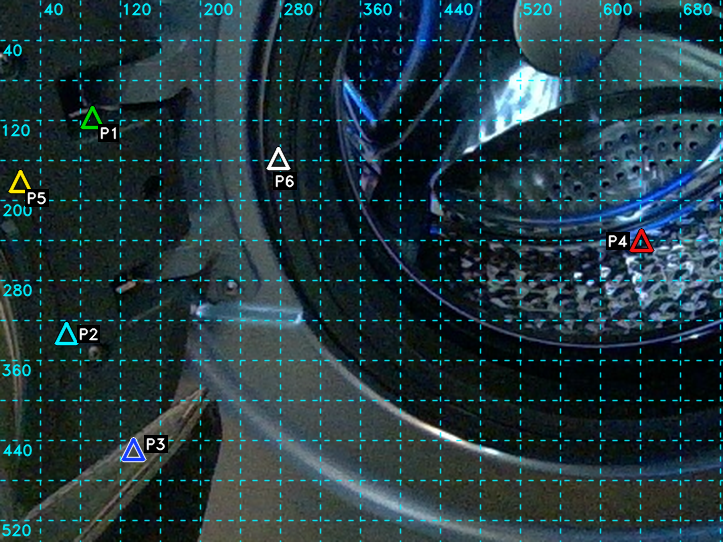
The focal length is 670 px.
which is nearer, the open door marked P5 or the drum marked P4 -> The open door
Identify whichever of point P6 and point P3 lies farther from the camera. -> Point P6
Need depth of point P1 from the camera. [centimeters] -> 26.3cm
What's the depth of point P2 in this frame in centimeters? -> 26.4cm
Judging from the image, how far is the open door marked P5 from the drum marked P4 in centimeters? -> 59.6cm
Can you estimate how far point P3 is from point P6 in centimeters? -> 23.8cm
